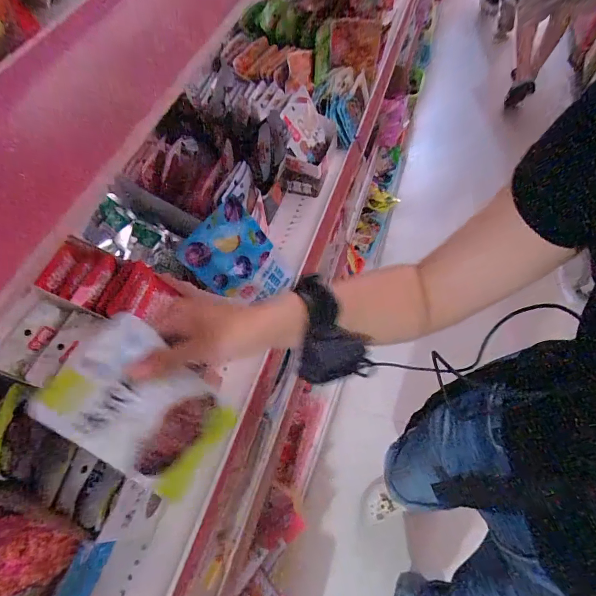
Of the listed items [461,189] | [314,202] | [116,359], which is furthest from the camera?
[461,189]

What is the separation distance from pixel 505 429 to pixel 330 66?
676 mm

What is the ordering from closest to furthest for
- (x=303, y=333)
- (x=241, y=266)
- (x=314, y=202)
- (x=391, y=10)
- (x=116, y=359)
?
(x=116, y=359)
(x=303, y=333)
(x=241, y=266)
(x=314, y=202)
(x=391, y=10)

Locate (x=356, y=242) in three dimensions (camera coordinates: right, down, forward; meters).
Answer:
(0.211, -0.201, 1.349)

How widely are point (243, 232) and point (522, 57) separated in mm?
1846

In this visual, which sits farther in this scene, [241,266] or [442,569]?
[442,569]

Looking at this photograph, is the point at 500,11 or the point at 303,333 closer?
the point at 303,333

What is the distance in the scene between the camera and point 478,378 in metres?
0.445

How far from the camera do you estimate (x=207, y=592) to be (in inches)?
24.72

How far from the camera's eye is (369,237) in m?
1.367

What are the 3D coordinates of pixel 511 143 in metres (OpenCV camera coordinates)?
(1.097, -0.795, 1.928)

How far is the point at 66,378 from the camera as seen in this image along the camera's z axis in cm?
24.9

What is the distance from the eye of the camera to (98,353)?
0.262m

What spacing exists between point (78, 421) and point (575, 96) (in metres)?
2.350

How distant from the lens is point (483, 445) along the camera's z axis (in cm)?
42.0

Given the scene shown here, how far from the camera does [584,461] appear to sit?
361mm

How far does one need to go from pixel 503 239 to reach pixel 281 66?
48.9cm

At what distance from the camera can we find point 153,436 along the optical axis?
287mm

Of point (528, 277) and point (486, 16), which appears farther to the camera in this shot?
point (486, 16)

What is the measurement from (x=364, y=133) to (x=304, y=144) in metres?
0.211

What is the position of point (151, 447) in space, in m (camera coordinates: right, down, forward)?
(-0.112, 0.115, 0.288)

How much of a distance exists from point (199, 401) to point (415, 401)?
0.841 meters

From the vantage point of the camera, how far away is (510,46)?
1.919 metres
